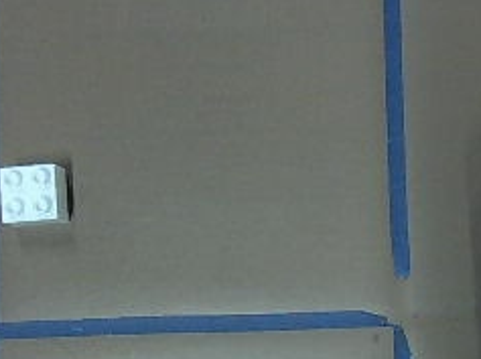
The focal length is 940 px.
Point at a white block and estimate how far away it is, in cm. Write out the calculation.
Position in the image: (33, 189)
Opposite edges: (1, 196), (66, 192)
Span in pixels = √((66 − 1)² + (196 − 192)²) = 65 px
Physical span ≈ 3.8 cm
Distance = focal length × physical span / span in pixels = 940 × 3.8 / 65 = 55.0 cm
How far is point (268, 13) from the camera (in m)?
0.552
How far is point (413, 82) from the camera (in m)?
0.546
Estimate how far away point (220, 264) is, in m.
0.546
